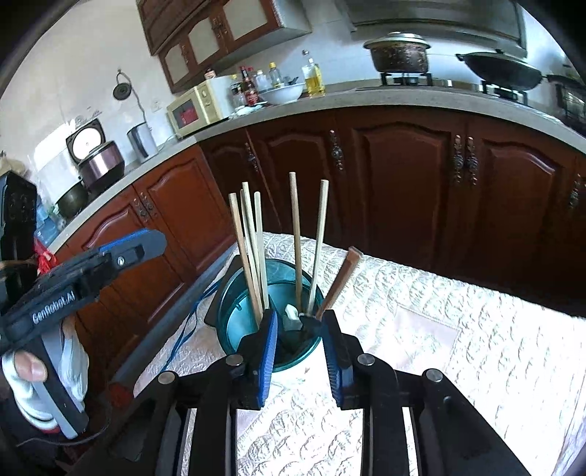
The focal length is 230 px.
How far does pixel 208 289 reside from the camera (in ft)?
1.477

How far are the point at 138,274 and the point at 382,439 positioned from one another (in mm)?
1224

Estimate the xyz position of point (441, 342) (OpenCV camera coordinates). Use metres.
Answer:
(0.197, 0.111, 0.243)

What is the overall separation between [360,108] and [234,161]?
65.9cm

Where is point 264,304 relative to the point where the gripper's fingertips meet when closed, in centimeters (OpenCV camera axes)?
(-3.8, 1.7, 13.7)

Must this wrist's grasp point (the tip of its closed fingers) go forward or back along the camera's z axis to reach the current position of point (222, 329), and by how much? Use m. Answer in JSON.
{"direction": "forward", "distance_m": 0.106}

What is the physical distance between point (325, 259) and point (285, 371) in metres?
0.213

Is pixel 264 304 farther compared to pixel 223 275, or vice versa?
pixel 223 275

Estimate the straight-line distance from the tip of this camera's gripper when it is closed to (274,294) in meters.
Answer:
0.150

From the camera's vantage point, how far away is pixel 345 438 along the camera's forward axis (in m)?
0.205

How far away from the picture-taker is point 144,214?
899 millimetres

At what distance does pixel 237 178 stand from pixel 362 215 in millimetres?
644

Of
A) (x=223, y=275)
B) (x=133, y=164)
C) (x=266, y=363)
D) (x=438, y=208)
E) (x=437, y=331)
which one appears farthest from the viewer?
(x=133, y=164)

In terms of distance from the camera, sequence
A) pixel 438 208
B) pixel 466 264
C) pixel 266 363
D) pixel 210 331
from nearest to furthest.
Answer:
1. pixel 266 363
2. pixel 210 331
3. pixel 438 208
4. pixel 466 264

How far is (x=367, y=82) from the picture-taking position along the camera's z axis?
82.7 cm

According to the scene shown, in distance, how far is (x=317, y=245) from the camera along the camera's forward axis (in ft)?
0.685

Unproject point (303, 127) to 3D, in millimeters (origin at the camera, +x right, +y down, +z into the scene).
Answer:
(28, -460, 690)

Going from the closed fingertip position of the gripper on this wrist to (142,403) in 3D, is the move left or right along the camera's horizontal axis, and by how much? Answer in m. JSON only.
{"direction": "left", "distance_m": 0.050}

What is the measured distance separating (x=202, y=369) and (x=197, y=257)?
1.021 metres

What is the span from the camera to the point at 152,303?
1.045 metres

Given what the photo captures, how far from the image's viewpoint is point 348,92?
20.87 inches

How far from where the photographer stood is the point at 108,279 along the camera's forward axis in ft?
0.333

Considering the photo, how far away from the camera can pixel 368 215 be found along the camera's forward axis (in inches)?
31.77

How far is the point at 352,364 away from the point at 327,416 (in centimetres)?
22.1

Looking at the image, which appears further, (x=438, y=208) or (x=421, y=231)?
(x=421, y=231)

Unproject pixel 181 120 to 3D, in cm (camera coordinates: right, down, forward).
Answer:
(-76.9, -94.4, 117.3)

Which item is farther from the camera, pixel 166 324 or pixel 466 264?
pixel 166 324
